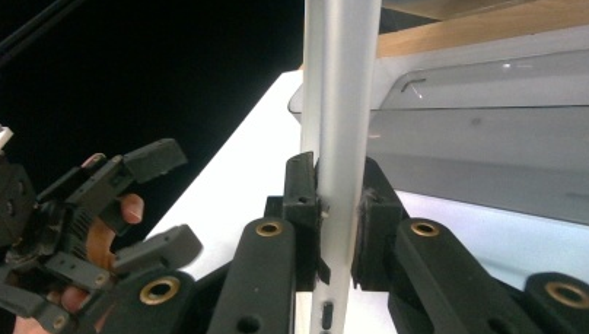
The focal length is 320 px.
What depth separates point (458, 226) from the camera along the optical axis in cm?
22.6

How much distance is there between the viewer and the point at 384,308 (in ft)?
0.719

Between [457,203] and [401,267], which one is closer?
[401,267]

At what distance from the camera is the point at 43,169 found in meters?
0.786

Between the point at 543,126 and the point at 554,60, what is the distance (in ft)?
0.251

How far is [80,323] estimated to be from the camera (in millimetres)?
148

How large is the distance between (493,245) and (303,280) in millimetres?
177

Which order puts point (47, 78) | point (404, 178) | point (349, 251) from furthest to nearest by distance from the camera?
point (47, 78)
point (404, 178)
point (349, 251)

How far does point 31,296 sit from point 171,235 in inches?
2.87

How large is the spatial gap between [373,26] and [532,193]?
0.690 feet

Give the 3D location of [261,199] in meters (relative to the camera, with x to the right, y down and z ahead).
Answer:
(-0.039, 0.038, 0.381)

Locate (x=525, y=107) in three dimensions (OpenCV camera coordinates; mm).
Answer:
(190, -49, 256)

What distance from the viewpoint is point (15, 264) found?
6.81 inches

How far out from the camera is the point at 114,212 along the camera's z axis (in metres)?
0.234

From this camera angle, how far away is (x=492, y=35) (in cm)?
32.8

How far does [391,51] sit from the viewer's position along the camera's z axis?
43.4 centimetres

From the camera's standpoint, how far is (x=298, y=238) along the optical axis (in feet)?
0.261

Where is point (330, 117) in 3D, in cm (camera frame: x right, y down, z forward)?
(0.8, -1.1, 7.2)

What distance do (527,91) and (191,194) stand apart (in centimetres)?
43.8

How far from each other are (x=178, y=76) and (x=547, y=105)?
0.908 meters

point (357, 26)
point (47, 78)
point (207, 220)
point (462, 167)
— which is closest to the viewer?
point (357, 26)

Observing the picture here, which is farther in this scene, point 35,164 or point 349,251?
point 35,164
